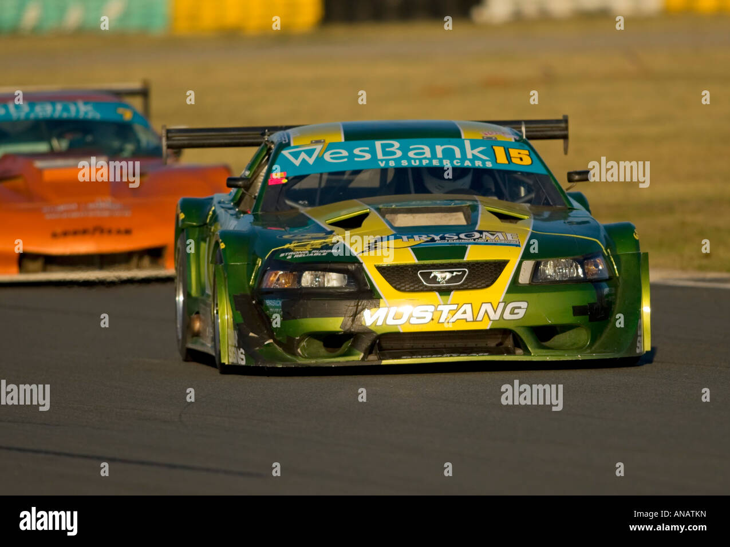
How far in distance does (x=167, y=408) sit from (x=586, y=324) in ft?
6.53

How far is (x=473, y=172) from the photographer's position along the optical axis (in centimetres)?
833

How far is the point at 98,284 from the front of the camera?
39.3 feet

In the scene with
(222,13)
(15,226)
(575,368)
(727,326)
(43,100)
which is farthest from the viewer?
(222,13)

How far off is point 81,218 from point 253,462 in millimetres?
6395

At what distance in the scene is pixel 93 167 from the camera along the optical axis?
12.4m

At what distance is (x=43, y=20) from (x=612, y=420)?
45.4 m

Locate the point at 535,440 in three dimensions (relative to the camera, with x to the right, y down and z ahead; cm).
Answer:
(66, 64, 587)

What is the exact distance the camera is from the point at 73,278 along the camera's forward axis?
38.7 ft

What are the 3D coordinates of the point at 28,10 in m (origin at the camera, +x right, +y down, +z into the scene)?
(-10.86, -8.50, 48.99)

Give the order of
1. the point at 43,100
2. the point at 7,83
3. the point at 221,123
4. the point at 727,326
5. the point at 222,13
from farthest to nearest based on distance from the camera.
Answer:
1. the point at 222,13
2. the point at 7,83
3. the point at 221,123
4. the point at 43,100
5. the point at 727,326

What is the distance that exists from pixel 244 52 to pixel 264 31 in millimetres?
6070

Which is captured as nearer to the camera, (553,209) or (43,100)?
(553,209)

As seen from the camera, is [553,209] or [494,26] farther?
[494,26]

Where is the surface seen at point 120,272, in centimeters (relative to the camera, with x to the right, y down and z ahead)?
(-191, -1, 1188)

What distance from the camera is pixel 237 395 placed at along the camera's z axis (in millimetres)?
7030

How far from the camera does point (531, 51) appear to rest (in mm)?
38381

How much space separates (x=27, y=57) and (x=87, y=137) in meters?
29.5

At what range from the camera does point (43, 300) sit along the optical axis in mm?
11161

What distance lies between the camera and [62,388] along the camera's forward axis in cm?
751

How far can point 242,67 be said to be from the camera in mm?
38308

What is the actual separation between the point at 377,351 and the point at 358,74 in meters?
28.7

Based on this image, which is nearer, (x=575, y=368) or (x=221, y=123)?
(x=575, y=368)
